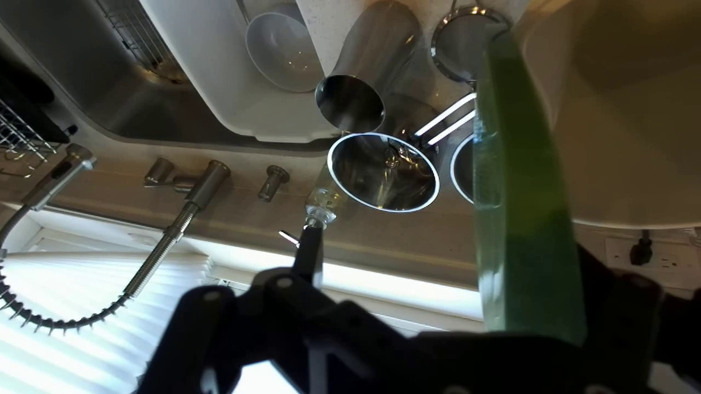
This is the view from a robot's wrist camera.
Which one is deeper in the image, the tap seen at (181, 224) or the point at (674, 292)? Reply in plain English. The tap seen at (181, 224) lies farther out.
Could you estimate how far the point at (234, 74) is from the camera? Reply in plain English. 85.0 centimeters.
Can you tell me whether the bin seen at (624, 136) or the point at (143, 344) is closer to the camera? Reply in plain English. That's the bin seen at (624, 136).
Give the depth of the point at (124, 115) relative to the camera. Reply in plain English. About 104.6 centimeters.
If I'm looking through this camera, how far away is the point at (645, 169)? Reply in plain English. Roughly 41.4 centimeters from the viewpoint.
